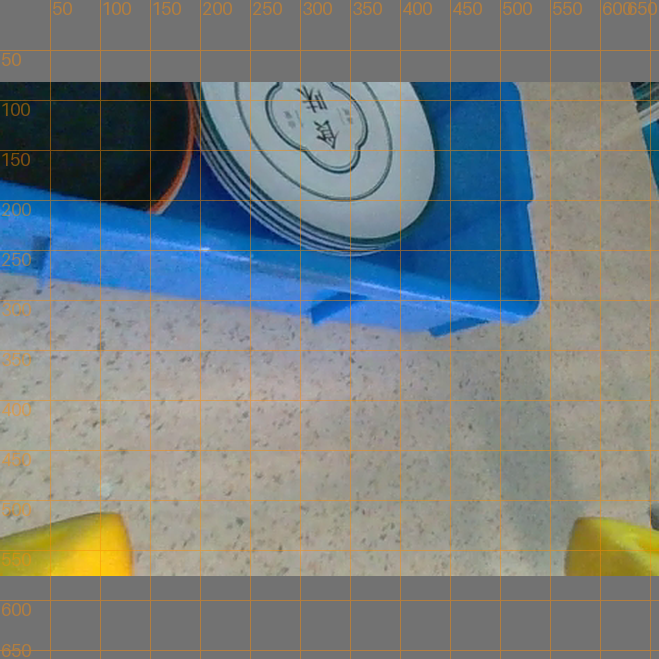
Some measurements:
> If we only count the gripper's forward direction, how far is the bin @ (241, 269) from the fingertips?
15.1 centimetres.
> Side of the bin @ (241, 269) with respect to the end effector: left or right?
Left.
